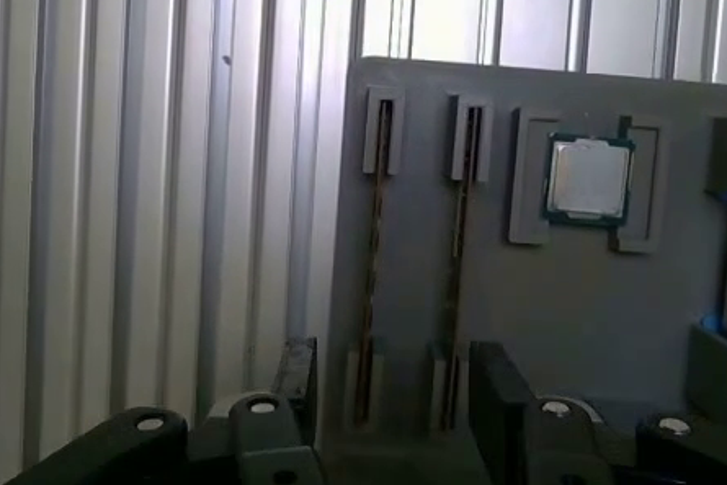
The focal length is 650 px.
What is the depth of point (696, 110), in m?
0.275
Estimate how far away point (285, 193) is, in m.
0.284
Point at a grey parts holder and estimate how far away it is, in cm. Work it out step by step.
Position in the image: (592, 307)
Endpoints: (336, 250), (721, 278)
Size in pixels = √((721 - 336)² + (278 - 250)²) = 386 px
Actual size ≈ 16.8 cm
Distance = focal length · actual size / size in pixels = 650 · 16.8 / 386 = 28.3 cm
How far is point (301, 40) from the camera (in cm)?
28.2
